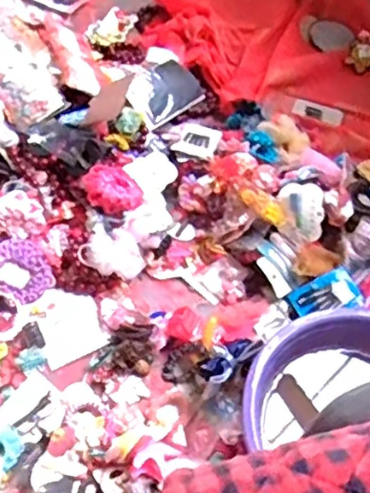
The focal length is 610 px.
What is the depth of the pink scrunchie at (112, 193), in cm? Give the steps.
Edge pixels: (92, 166), (135, 209)
Actual size ≈ 9.2 cm
Apparent size = sqrt((135 - 92)^2 + (209 - 166)^2) = 61 px
Distance from the camera = focal length * actual size / apparent size = 610 * 9.2 / 61 = 92.0 cm
